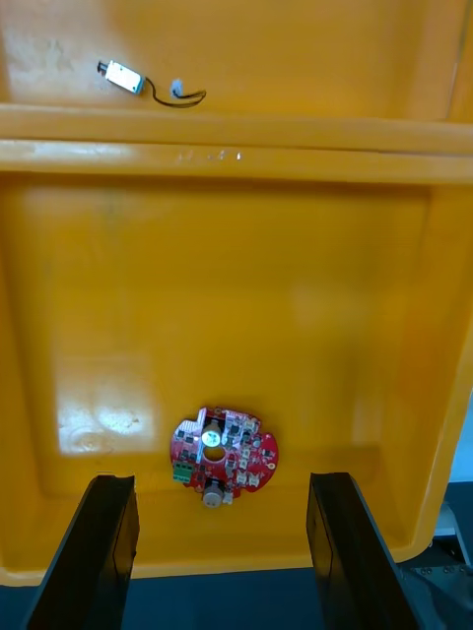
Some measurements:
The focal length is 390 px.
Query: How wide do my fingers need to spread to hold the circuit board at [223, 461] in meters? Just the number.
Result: 0.083
